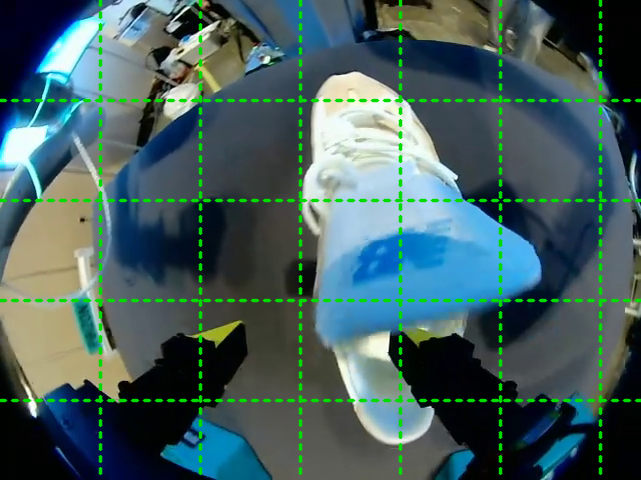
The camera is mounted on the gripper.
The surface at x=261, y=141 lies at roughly 219 mm from the camera.
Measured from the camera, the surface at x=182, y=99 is 1017 mm away.
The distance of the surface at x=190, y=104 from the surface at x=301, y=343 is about 1711 mm.
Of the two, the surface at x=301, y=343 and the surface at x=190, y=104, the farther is the surface at x=190, y=104.
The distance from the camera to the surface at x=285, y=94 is 207 mm.
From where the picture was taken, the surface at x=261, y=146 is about 220 mm away.
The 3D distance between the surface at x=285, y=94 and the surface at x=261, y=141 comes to 68 mm.
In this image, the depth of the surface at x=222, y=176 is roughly 237 mm.
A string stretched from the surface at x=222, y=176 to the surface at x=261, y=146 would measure 64 mm.
